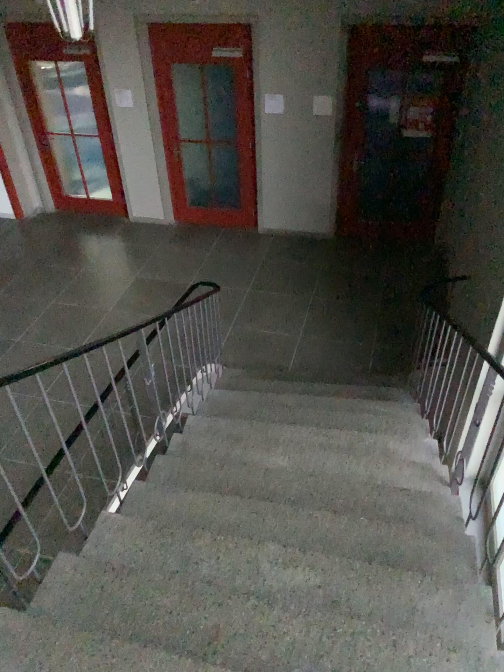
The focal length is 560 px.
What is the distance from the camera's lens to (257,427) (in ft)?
11.9

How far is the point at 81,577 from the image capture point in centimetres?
202

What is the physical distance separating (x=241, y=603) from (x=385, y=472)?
1364mm

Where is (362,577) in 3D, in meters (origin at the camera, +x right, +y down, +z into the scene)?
(0.43, 0.96, 2.15)

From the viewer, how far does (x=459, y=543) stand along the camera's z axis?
244cm

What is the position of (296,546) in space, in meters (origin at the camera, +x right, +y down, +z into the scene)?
(0.19, 0.91, 2.33)

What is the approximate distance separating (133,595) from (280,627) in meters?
0.53

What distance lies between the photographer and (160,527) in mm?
2410

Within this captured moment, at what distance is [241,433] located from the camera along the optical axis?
3537 mm

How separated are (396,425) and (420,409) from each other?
0.39 metres

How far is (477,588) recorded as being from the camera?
219cm

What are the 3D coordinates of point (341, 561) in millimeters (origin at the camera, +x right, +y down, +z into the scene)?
(364, 939, 2240)

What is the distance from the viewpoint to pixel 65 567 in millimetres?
2076

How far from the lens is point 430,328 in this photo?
14.0 feet

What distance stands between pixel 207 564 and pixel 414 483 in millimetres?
1312

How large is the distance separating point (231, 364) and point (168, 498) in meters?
2.28

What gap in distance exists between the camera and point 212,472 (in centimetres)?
297
